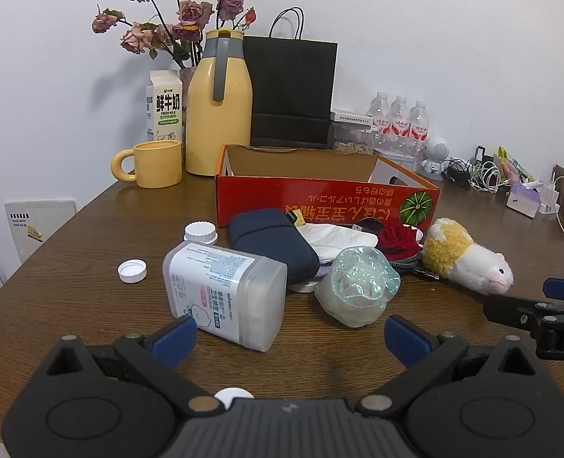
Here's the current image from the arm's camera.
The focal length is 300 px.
**What is the distance between the camera and the surface at <151, 111>?
(A) 34 centimeters
(B) 19 centimeters
(C) 60 centimeters**
C

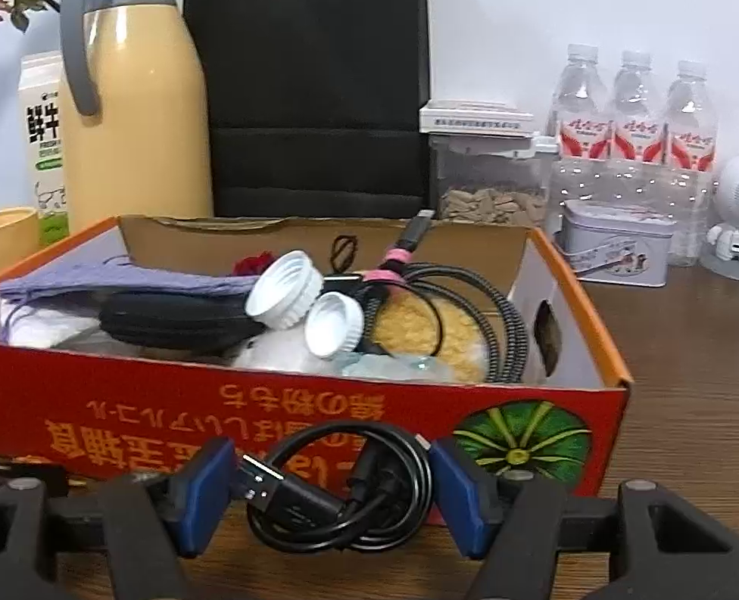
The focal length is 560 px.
**What is the distance between the camera and the surface at <700, 465>?
(A) 25 centimeters
(B) 11 centimeters**
A

